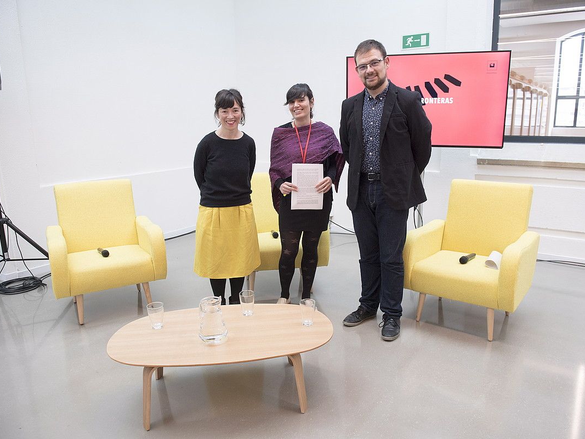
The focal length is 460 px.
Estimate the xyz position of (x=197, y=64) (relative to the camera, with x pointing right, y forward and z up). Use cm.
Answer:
(-114, 556, 187)

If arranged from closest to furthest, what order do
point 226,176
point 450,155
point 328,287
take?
point 226,176 < point 328,287 < point 450,155

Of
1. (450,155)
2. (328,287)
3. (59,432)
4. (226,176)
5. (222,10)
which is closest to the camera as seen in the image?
(59,432)

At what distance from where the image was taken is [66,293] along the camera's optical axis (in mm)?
3115

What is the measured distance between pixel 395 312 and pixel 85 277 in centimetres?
209

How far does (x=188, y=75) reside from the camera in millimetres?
5475

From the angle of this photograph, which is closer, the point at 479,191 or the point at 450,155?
the point at 479,191

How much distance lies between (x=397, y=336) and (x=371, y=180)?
1.01m

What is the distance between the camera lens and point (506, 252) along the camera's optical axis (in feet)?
8.89

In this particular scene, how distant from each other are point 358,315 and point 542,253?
2354 mm

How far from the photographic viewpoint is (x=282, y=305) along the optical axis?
2.53 metres

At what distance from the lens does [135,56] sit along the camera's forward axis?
4905mm

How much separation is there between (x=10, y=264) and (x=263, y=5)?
13.2 feet

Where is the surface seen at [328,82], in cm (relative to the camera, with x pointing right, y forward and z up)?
(42, 538, 161)

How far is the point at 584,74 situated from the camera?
416 centimetres

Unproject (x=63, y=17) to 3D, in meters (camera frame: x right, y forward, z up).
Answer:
(-2.09, 4.24, 1.84)

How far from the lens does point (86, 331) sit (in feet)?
10.2

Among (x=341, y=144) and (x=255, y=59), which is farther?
(x=255, y=59)

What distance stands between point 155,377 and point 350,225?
342 cm

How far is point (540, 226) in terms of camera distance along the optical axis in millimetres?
4324

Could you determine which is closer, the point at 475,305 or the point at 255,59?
the point at 475,305

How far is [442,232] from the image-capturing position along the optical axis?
133 inches

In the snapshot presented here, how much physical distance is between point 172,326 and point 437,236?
1966 mm
